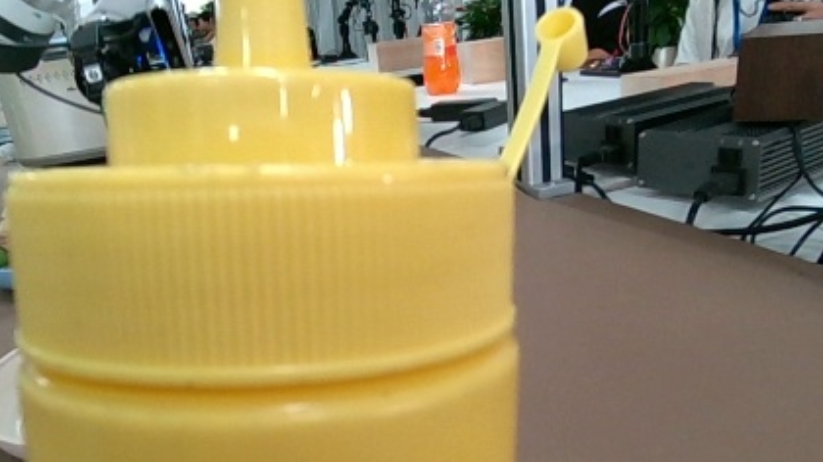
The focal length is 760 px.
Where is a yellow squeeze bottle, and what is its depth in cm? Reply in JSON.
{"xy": [265, 300], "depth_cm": 7.0}
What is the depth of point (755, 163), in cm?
62.3
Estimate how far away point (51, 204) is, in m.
0.073
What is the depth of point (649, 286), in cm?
49.2
